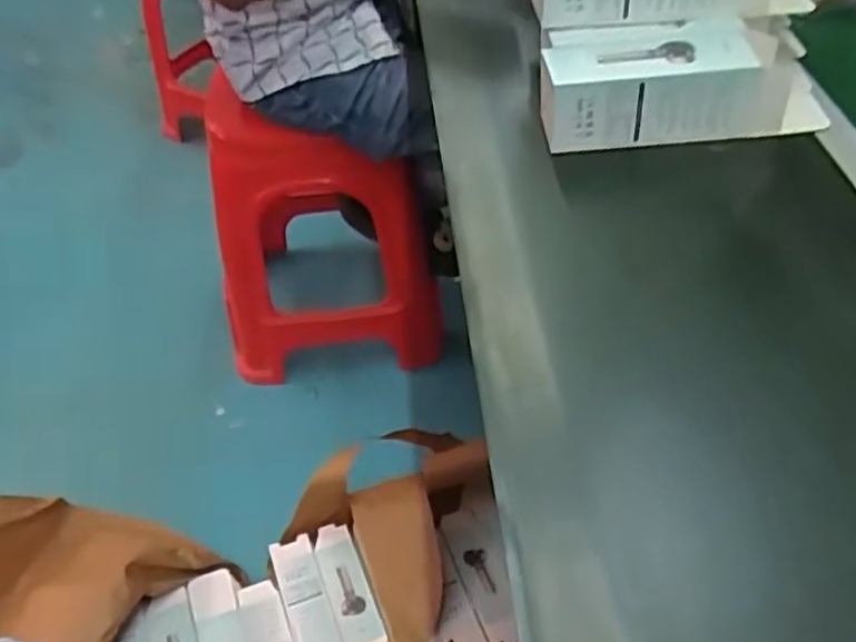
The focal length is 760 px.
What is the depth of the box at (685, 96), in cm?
61.6
